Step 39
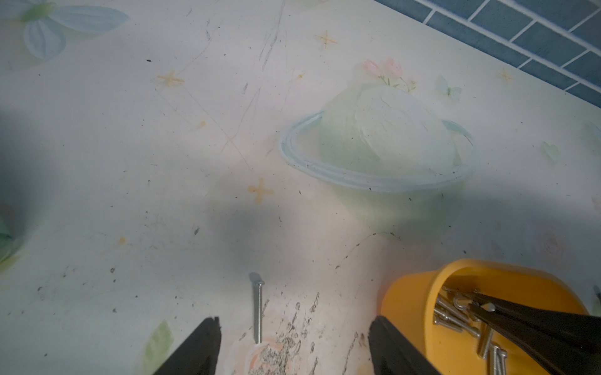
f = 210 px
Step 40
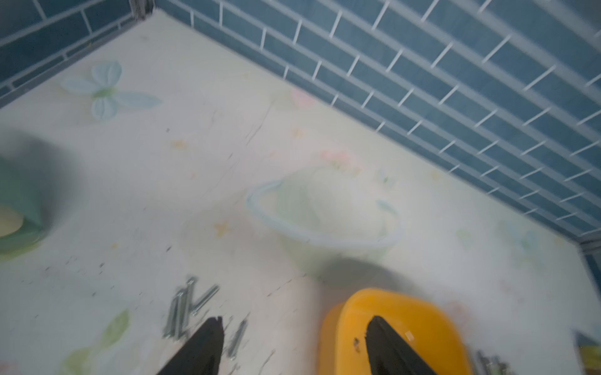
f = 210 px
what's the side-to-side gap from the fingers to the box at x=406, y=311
13.7 cm right
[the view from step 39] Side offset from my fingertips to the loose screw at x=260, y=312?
2.7 cm left
